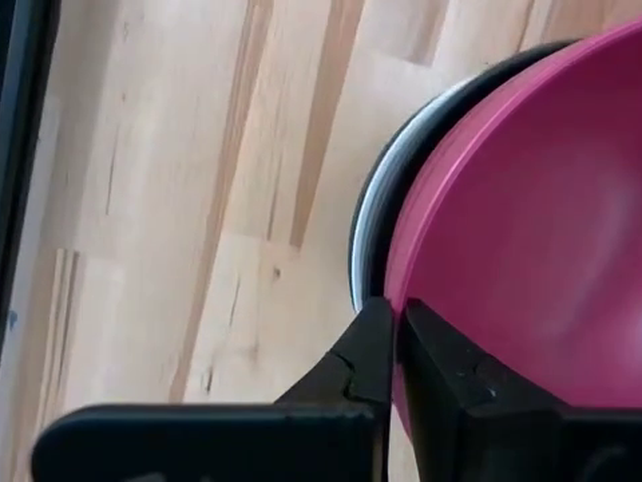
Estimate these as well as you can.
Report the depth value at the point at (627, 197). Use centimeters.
roughly 15.9 centimeters
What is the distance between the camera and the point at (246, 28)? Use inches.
roughly 8.9 inches
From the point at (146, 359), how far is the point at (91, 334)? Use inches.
roughly 1.2 inches
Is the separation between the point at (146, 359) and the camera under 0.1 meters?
nope
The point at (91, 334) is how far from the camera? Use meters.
roughly 0.245 meters
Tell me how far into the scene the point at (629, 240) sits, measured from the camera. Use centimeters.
roughly 16.3 centimeters
